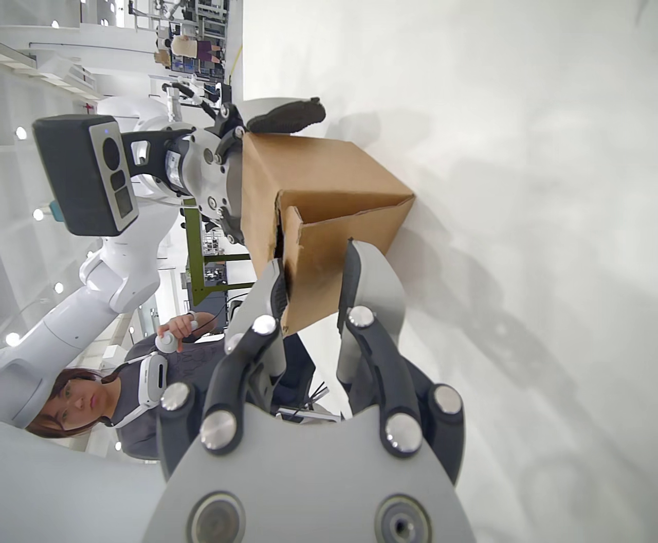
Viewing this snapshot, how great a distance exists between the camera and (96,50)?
3.75 metres

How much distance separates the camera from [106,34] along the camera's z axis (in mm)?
3703

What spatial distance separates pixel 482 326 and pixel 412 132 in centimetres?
10.7

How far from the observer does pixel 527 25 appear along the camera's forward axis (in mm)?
77

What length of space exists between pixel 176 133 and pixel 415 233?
8.68 inches

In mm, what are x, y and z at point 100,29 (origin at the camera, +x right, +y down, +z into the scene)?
(-3855, -3950, 3636)

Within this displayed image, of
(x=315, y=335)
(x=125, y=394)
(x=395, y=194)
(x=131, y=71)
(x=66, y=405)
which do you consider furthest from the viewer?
(x=131, y=71)

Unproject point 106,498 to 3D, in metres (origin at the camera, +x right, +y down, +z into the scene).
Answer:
(-0.275, 0.302, 0.263)

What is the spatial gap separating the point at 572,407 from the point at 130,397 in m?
1.00

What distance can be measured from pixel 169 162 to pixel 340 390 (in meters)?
0.28

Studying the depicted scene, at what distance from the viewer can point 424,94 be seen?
0.406 ft

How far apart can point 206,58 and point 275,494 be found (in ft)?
17.59

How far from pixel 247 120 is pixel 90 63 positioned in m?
6.40

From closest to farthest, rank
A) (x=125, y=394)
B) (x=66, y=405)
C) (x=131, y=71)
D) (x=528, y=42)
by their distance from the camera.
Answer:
(x=528, y=42), (x=66, y=405), (x=125, y=394), (x=131, y=71)

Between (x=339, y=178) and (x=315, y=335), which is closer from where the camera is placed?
(x=339, y=178)

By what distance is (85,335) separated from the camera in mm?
403

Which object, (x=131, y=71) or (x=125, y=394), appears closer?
(x=125, y=394)

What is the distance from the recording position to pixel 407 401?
64mm

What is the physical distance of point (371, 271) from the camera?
98mm

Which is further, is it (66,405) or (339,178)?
(66,405)

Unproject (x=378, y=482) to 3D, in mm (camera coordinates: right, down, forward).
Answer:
(12, 48, 50)

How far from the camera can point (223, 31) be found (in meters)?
3.82

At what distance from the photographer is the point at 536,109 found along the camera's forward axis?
0.08 meters
